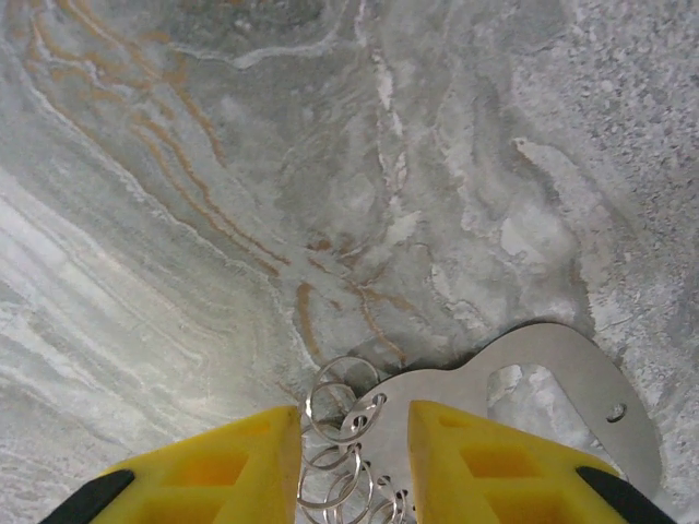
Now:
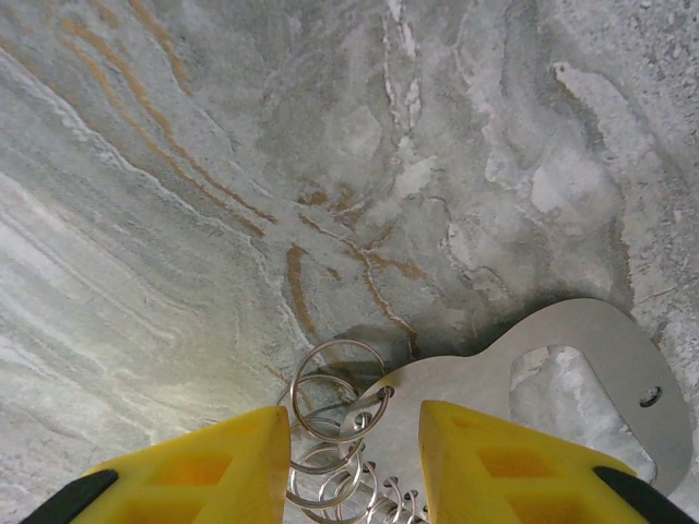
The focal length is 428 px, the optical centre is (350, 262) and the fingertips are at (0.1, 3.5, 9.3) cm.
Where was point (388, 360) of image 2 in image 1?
[381, 378]
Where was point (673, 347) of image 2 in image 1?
[634, 370]
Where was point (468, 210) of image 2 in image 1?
[447, 253]
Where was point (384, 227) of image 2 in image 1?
[378, 268]
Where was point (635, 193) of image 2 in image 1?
[589, 239]
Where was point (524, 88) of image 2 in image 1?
[491, 158]
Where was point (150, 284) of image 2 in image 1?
[185, 313]
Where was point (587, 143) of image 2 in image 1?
[545, 199]
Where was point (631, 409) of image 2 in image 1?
[600, 425]
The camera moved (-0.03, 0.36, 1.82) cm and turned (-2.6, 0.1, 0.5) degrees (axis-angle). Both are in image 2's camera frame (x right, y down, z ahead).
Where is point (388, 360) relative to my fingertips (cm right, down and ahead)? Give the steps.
In image 1: (381, 378)
Lens distortion: small
With the camera's turn undone = (381, 378) rotated by (2.6, -0.1, -0.5) degrees = (381, 357)
Shift in x = 381 − 388 = -7 px, too small to triangulate
Depth by eye ≈ 10.2 cm
Right of the camera = (x − centre x) × depth / focal length = (388 − 350) × 10.2 / 428 = 0.9 cm
Down from the camera = (y − centre y) × depth / focal length = (360 − 262) × 10.2 / 428 = 2.3 cm
From the fingertips = (right, down, depth) − fingertips = (0.9, 2.3, 10.2) − (0.1, 3.5, 9.3) = (0.8, -1.2, 0.9) cm
Is that point where the fingertips would close? maybe
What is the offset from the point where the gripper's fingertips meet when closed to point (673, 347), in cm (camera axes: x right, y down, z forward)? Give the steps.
In image 1: (634, 370)
Lens distortion: small
With the camera's turn undone = (634, 370) rotated by (2.6, -0.1, -0.5) degrees = (631, 347)
Shift in x = 631 − 673 = -42 px
Pixels from centre = 631 − 350 = 281 px
Depth = (focal length × move right − pixels from centre × move ahead) / shift = (428 × (-0.03) − 281 × 1.82) / (-42) = (-12.84 − 511.42) / (-42) = -524.26 / (-42) = 12.5 cm
Right of the camera = (x − centre x) × depth / focal length = (673 − 350) × 12.5 / 428 = 9.4 cm
Down from the camera = (y − centre y) × depth / focal length = (347 − 262) × 12.5 / 428 = 2.5 cm
From the fingertips = (right, down, depth) − fingertips = (9.4, 2.5, 12.5) − (0.1, 3.5, 9.3) = (9.3, -1.0, 3.2) cm
Is that point where the fingertips would close? no
